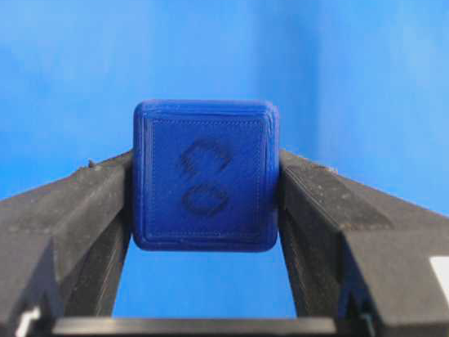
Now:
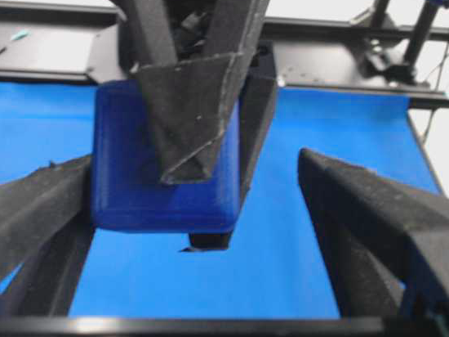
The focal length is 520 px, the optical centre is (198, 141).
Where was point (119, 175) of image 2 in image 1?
moved
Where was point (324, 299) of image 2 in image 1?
hidden
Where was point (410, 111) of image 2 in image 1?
out of view
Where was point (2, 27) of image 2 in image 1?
out of view
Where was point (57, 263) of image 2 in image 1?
on the gripper
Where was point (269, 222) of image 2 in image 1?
[289, 99]
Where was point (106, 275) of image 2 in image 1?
hidden
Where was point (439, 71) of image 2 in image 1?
out of view
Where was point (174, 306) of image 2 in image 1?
hidden
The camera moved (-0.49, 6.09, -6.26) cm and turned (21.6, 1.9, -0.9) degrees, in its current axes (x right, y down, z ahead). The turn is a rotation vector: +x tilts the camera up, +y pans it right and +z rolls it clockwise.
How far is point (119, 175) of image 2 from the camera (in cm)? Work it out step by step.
In image 1: it moved, so can't triangulate
Depth by eye ≈ 12.9 cm
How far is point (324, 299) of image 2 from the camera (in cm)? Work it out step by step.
In image 1: hidden, so can't triangulate
Depth by eye ≈ 46.9 cm
